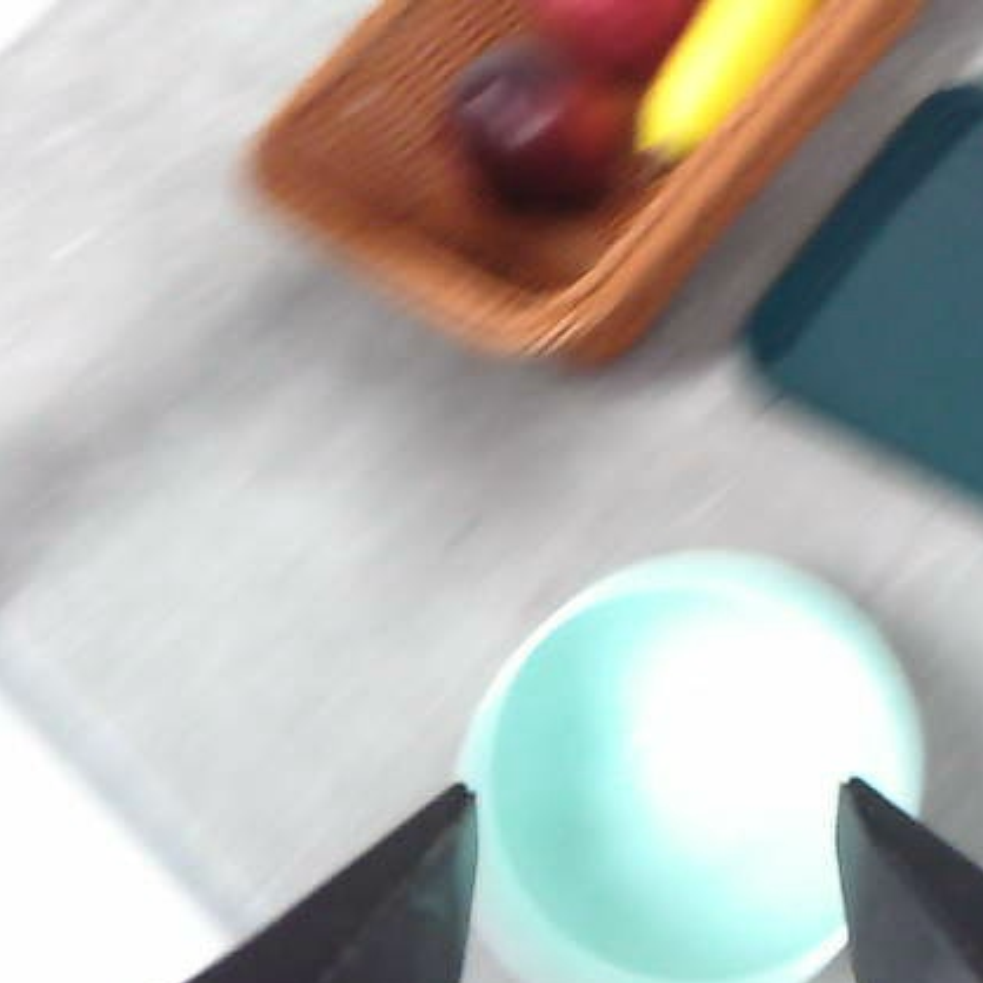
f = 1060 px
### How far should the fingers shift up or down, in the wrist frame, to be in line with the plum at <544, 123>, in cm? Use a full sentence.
The up/down offset of the plum at <544, 123> from the tool axis, in the gripper's own frame, is 8.1 centimeters up.

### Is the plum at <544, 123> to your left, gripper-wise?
yes

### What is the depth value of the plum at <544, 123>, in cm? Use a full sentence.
From where the picture was taken, the plum at <544, 123> is about 39.7 centimeters away.

